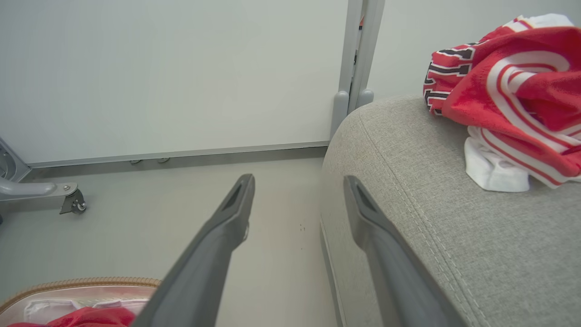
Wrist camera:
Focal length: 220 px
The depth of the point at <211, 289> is 0.065 m.
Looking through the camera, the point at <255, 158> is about 0.736 m away.
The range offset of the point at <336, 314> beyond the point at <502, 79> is 0.231 m.
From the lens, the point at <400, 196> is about 0.208 m away.
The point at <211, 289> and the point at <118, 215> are 0.685 m apart.
